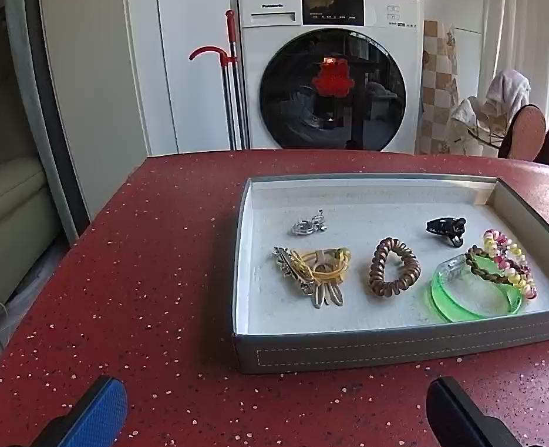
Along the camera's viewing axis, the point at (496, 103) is 898 mm out.
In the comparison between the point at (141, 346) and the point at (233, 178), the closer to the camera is the point at (141, 346).
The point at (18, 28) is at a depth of 735 mm.
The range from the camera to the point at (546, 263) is 273 mm.
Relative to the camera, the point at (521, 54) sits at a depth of 891 mm.
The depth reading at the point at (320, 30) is 1044 mm.
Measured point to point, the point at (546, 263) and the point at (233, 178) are 372 mm apart.
